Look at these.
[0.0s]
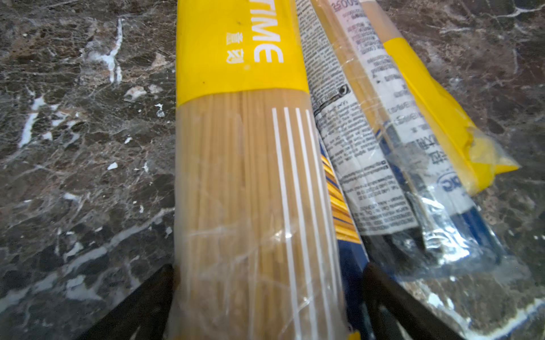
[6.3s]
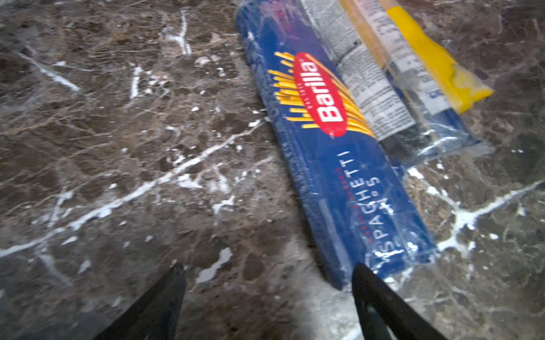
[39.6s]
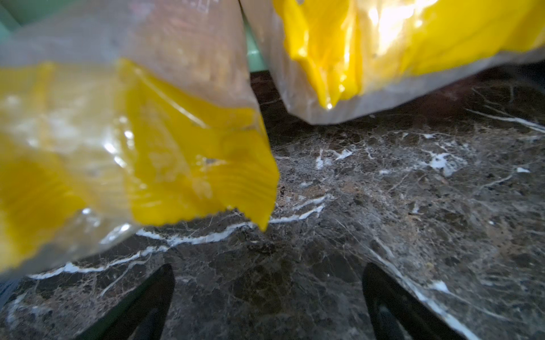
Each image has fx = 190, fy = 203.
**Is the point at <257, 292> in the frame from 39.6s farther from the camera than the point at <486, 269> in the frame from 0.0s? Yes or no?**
yes

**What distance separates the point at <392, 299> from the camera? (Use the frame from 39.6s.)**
0.074 metres

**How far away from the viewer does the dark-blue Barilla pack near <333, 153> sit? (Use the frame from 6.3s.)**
0.146 metres

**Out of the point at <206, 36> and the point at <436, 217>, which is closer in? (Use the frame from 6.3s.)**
the point at <436, 217>

